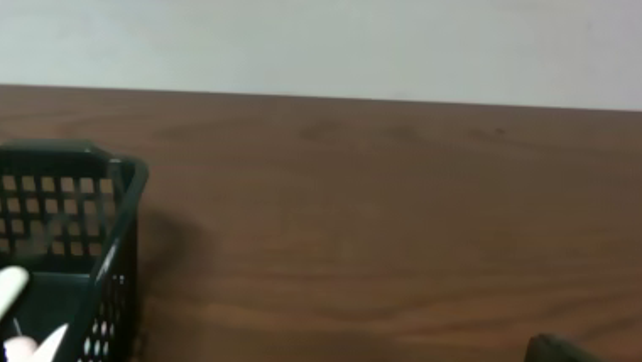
Prompt: Estimate the camera's range to the spot at column 457, row 131. (Unit: cm) Digits only.
Response: 56.5

Prompt: Please compute the straight-line distance between the spot at column 575, row 38 and the spot at column 597, row 285. (Unit: cm) Digits only.
Response: 29.9

Prompt: Does the spot at column 142, row 12 appear closer to the camera than the spot at column 161, row 259 in this picture? Answer yes or no.
Response: no

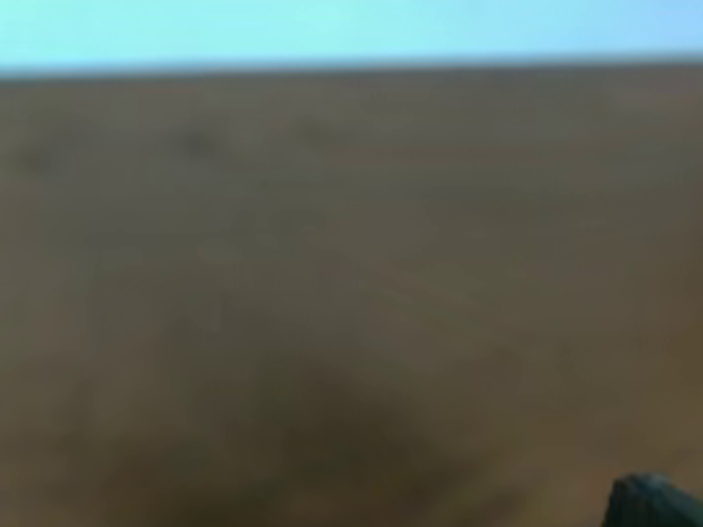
Prompt: Estimate the camera's range to the spot at column 491, row 289. (Unit: cm) Digits only.
Response: 44.7

Prompt: Please compute the straight-line distance between the spot at column 491, row 289 and the spot at column 571, row 19. (Unit: cm) Digits only.
Response: 24.8

Prompt: Does the spot at column 613, row 525 appear closer to the camera than the spot at column 32, row 102 in this picture? Answer yes or no.
Response: yes

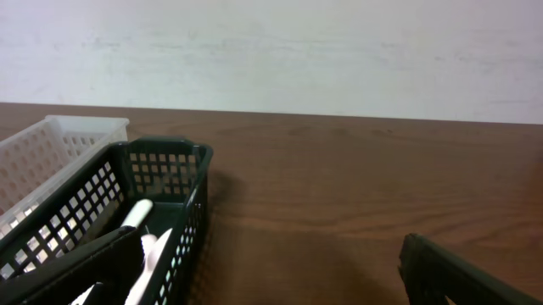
Prompt: Estimate the camera's range to the spot at column 57, row 233. (Unit: cm) Digits only.
Response: 24.2

Prompt: Please compute the straight-line distance between the spot at column 260, row 94 and the spot at column 327, row 251. (Unit: cm) Digits only.
Response: 38.2

Prompt: Does the spot at column 327, row 251 appear closer to the camera than the spot at column 239, row 177 in this picture? Answer yes or no.
Response: yes

